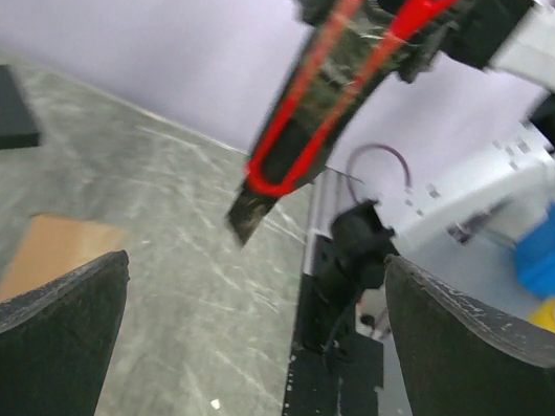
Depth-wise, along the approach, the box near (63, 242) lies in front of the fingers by 10 centimeters.
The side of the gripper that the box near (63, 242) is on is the left.
